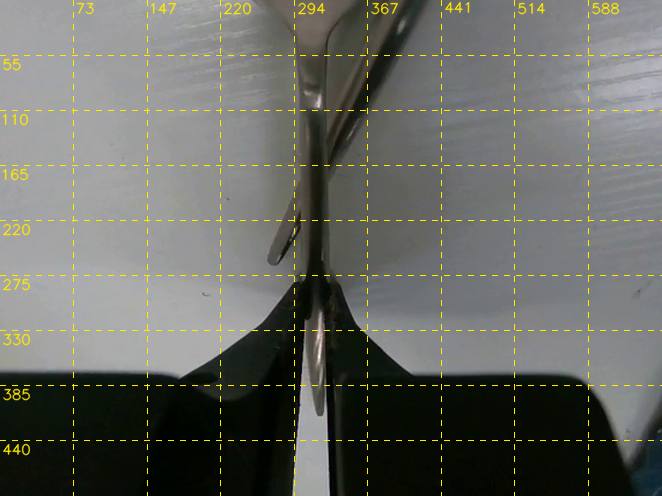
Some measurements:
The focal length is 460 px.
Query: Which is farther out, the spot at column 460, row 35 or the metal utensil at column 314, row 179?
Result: Looks like the metal utensil at column 314, row 179.
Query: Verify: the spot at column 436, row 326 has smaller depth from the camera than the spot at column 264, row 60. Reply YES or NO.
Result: NO
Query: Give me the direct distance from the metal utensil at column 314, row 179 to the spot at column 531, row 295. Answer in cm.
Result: It comes to 8 centimeters.
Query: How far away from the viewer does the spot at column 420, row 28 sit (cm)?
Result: Estimated at 9 centimeters.
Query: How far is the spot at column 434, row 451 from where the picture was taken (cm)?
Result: About 3 centimeters from the camera.
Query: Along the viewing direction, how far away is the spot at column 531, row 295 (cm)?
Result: Its depth is about 14 centimeters.
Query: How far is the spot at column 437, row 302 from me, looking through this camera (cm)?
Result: Approximately 15 centimeters.
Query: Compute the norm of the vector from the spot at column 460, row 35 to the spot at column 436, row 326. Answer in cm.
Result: I'd say 10 centimeters.
